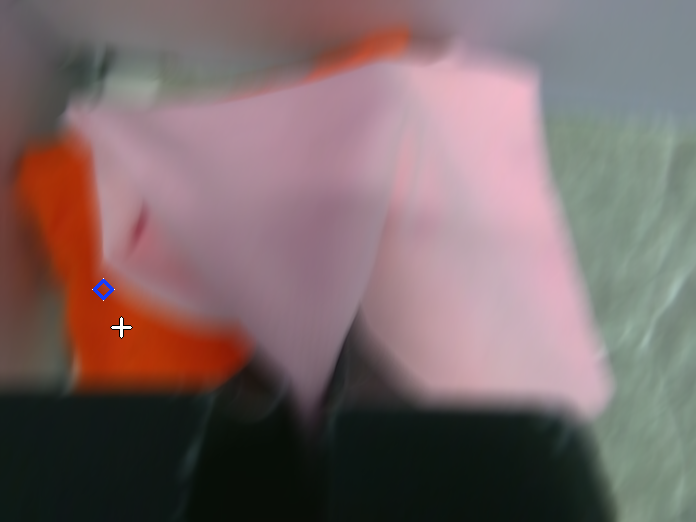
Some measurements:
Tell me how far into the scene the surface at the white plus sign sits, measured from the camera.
213mm.
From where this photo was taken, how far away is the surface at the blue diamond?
214mm.
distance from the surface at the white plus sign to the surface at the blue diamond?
21mm.
